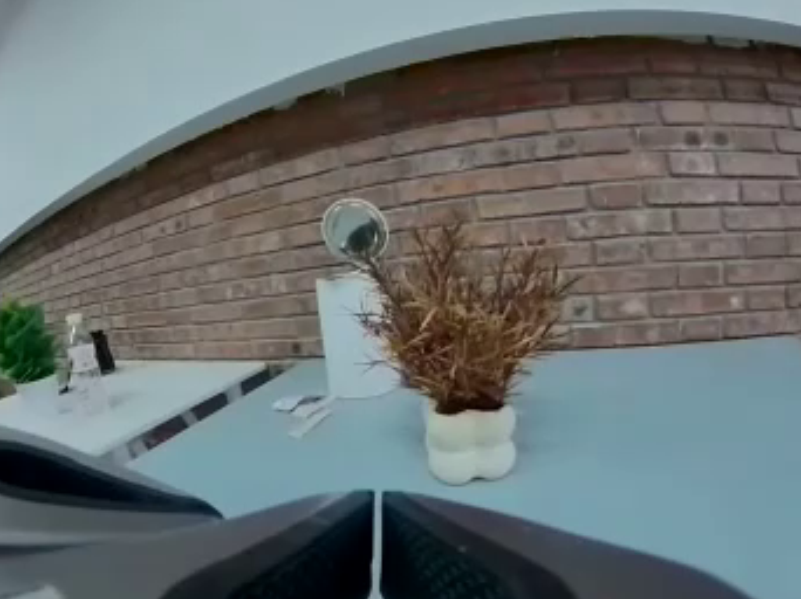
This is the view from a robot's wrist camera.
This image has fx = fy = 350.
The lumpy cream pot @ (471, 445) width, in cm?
8.9 cm.
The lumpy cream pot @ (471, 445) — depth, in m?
0.333 m.
